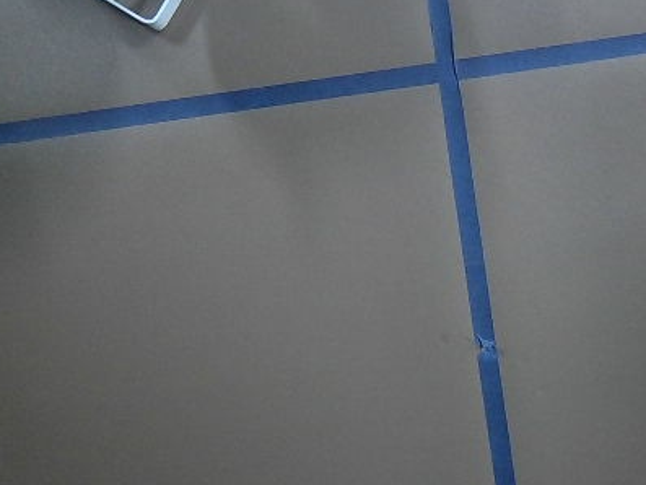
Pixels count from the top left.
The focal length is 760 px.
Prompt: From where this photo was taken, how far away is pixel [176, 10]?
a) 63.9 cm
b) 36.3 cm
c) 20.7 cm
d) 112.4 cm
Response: b

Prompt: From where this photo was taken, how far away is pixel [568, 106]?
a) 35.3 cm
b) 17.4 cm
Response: a

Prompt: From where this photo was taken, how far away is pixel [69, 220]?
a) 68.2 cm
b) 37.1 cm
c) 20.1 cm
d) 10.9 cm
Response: b

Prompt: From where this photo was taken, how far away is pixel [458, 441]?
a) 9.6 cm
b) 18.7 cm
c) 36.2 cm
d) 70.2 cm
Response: c

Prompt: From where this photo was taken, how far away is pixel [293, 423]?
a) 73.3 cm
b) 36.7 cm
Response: b

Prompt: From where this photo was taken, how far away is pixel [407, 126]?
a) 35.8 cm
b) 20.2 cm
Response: a

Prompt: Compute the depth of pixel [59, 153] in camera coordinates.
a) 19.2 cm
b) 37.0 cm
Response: b

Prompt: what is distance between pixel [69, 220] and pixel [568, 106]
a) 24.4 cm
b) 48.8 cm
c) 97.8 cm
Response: a

